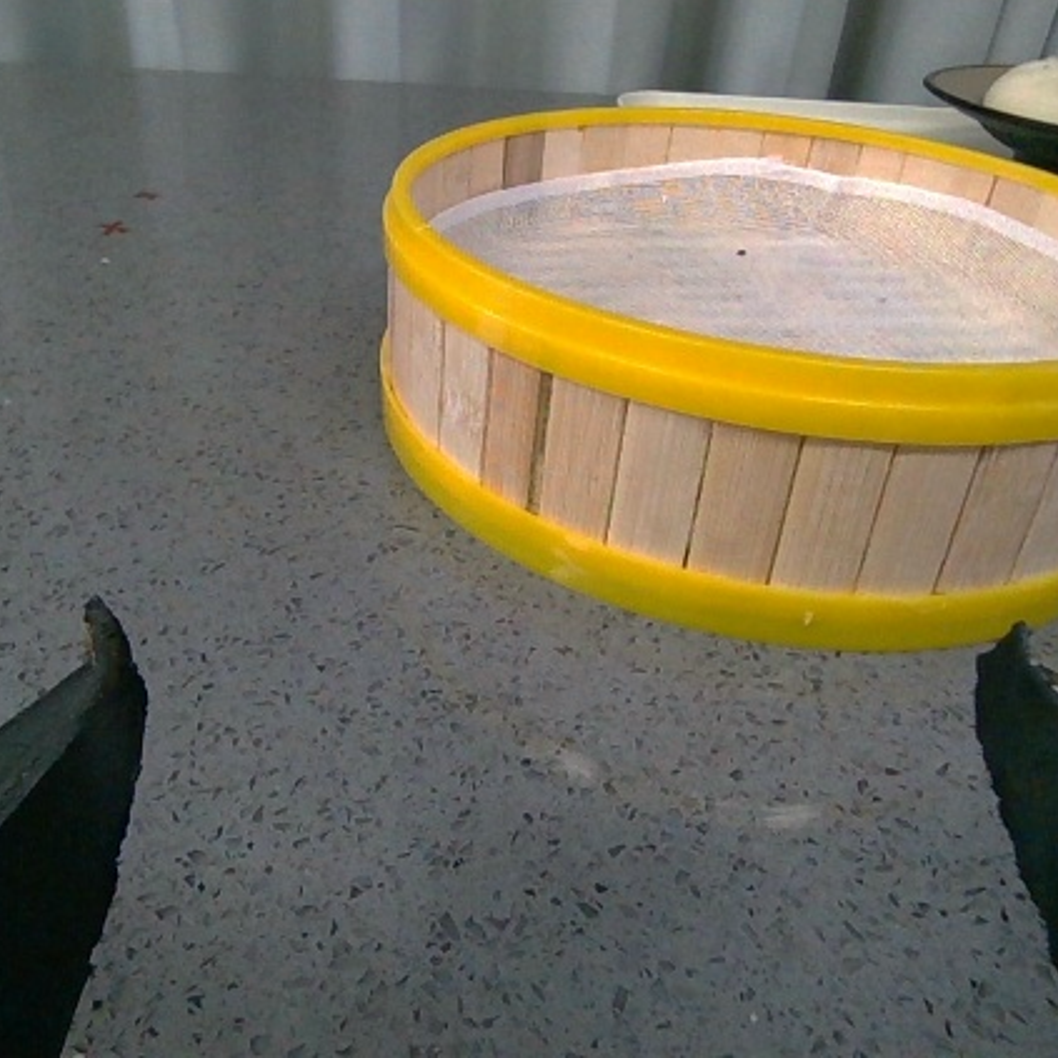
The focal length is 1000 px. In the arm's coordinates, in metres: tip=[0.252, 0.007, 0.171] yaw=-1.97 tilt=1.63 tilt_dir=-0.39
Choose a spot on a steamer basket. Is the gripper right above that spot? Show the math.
Steamer basket: pixel (759, 493)
Going straight down, the gripper lands: below the image
Offset right in the image ≈ 0.051 m
Offset up in the image ≈ 0.097 m
Image right, in the arm's axes = (cos(yaw), sin(yaw)) = (cos(-1.97), sin(-1.97)) = (-0.389, -0.921)
Image up, in the arm's axes = (-sin(yaw), cos(yaw)) = (0.921, -0.389)
Move = offset right × image right + offset up × image up = 0.051 × (-0.389, -0.921) + 0.097 × (0.921, -0.389) = (0.069, -0.085) m
New position = tip + move = (0.252, 0.007) + (0.069, -0.085) = (0.321, -0.078) m
Distance to move = √(0.069² + (-0.085)²) = 0.109 m
Lined up (within 0.02 m)? 0.109 ≥ 0.02, so no
